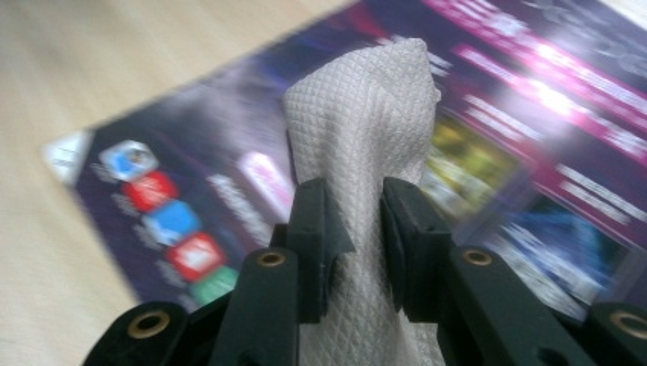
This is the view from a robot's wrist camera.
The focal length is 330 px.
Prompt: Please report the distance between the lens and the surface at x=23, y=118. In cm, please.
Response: The surface at x=23, y=118 sits about 13.3 cm away.

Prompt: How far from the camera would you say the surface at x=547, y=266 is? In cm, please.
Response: Looks like 11.1 cm.

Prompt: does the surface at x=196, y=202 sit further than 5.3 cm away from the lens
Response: Yes

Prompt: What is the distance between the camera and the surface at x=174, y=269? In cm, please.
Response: Somewhere near 10.3 cm.

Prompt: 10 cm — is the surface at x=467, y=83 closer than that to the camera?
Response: No

